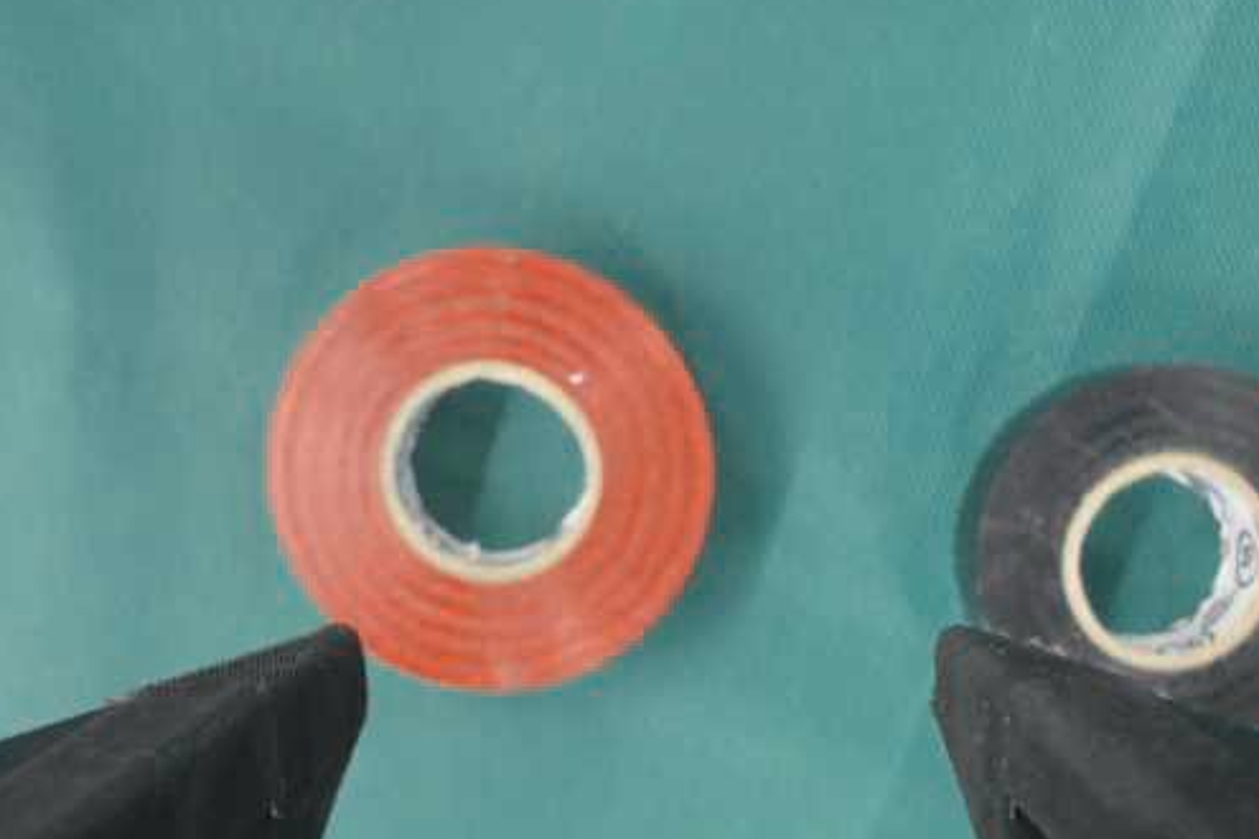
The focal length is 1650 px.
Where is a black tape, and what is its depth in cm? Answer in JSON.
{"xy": [1028, 537], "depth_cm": 27.2}
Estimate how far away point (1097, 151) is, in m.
0.277
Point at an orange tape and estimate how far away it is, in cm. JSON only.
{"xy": [654, 509], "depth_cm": 27.0}
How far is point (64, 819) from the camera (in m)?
0.097
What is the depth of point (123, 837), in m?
0.101
